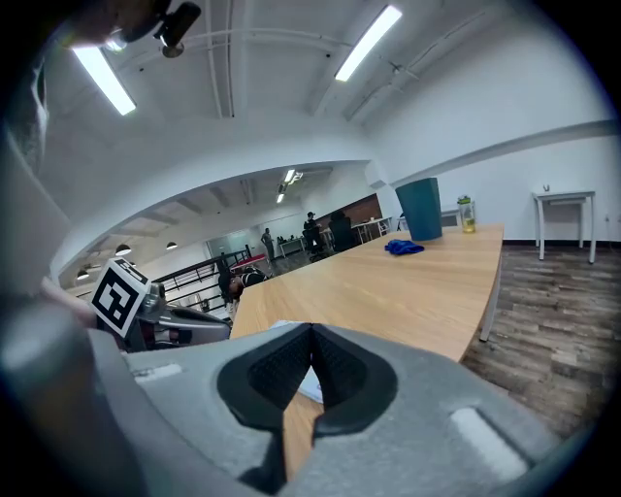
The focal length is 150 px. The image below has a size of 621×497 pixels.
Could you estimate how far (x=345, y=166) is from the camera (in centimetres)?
393.9

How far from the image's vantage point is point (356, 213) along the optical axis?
4292mm

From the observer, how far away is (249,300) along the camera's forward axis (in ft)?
1.735

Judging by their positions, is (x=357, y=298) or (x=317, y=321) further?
(x=357, y=298)

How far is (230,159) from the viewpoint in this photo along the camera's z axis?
6.147 feet

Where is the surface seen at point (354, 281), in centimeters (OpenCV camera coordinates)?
(13.4, 10.5, 45.3)

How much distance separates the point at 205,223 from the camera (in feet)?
15.088

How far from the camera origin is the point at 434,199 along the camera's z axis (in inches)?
21.48

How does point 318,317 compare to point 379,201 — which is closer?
point 318,317

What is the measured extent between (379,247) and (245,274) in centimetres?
143.9

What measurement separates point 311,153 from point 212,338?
113.03 inches

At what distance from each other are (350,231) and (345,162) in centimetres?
147.3

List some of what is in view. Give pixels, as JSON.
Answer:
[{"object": "pack", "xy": [309, 385]}]

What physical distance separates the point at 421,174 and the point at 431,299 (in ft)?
10.033

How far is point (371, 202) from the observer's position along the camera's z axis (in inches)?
143.34

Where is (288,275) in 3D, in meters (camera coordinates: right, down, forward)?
(-0.127, 0.141, 0.752)

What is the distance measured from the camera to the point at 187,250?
435.6 cm

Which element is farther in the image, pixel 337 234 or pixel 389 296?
pixel 337 234
